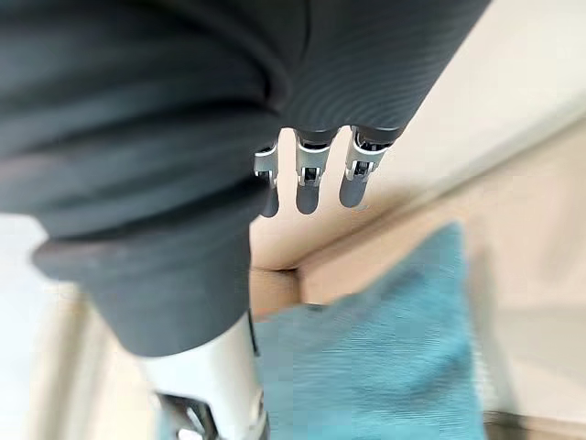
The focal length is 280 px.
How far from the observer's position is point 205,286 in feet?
0.200

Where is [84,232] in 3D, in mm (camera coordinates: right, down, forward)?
(-36, 0, 50)

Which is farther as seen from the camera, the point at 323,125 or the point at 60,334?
the point at 60,334

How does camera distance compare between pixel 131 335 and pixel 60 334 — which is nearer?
pixel 131 335

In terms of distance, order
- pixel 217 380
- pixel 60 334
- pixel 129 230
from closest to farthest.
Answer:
pixel 129 230 → pixel 217 380 → pixel 60 334

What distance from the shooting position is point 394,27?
0.055 metres

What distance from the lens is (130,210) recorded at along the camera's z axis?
0.049 m

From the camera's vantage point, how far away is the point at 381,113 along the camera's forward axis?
0.265 feet

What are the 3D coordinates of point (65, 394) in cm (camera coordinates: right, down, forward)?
(-37.5, 27.6, 46.4)

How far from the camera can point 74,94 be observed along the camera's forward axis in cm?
4.1

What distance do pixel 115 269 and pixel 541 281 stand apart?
0.794ft

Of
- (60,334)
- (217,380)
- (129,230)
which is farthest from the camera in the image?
(60,334)

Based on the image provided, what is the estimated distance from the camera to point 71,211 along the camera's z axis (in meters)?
0.048

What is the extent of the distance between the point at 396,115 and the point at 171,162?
68mm

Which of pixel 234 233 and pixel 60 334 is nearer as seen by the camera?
pixel 234 233

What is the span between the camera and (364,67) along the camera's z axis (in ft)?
0.209

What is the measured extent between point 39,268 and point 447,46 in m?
0.097

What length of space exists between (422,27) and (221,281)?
0.068m

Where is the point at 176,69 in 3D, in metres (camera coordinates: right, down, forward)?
(-0.018, -0.026, 0.045)

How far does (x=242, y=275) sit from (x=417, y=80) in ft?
0.217

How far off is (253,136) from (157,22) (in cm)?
2.4

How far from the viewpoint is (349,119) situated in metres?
0.081

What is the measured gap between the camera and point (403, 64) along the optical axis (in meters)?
0.064
